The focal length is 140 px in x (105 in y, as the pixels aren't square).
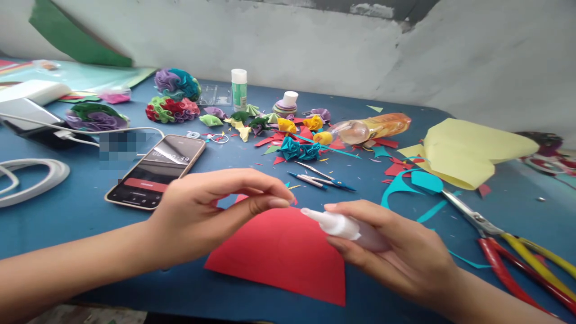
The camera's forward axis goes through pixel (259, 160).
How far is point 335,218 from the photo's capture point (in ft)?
0.361

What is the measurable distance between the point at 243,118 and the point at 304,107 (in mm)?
190

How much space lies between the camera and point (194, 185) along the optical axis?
0.274ft

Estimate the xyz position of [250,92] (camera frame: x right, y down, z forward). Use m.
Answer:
(-0.028, -0.269, 0.426)

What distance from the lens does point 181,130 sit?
0.286m

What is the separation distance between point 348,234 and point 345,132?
0.307 m

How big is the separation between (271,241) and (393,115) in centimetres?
37.0

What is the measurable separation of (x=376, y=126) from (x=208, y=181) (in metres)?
0.316

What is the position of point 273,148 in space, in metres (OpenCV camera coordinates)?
(0.026, -0.031, 0.276)

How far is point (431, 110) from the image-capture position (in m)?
0.437

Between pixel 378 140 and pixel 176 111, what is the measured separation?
437 mm

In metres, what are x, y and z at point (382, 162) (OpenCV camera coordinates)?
(0.241, 0.004, 0.279)

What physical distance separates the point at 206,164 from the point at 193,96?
218 millimetres

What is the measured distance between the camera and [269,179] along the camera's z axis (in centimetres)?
9.3

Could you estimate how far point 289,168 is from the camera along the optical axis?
0.813 ft

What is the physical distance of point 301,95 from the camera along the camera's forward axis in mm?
435

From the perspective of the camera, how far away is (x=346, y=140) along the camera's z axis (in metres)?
0.303

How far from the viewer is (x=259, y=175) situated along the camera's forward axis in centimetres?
9.2
